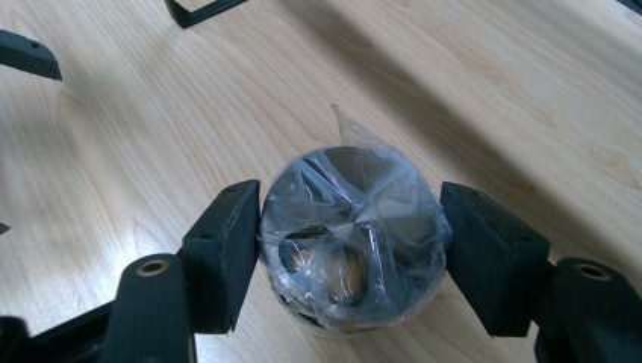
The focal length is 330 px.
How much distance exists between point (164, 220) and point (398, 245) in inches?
6.71

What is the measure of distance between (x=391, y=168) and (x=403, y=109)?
0.172m

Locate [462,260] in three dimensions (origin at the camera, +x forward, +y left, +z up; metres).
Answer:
(0.085, -0.037, -0.020)

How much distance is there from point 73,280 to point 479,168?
0.865ft

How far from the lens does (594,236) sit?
8.22 inches

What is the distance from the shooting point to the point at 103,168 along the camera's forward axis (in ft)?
0.711

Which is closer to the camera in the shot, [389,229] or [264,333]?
[389,229]

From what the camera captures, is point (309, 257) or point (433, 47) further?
point (433, 47)

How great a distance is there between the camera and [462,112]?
0.248m

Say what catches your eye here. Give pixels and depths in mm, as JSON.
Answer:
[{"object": "round jar", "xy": [355, 239], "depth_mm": 77}]

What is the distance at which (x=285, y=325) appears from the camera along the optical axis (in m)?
0.180

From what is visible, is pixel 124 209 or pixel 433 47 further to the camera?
pixel 433 47

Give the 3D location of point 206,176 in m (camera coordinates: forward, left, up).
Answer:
(0.217, 0.075, 0.004)

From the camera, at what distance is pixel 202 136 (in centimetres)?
23.0

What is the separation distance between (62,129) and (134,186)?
0.242ft

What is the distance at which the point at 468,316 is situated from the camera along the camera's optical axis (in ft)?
0.608

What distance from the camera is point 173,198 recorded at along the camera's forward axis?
209 mm

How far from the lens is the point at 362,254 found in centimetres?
7.5
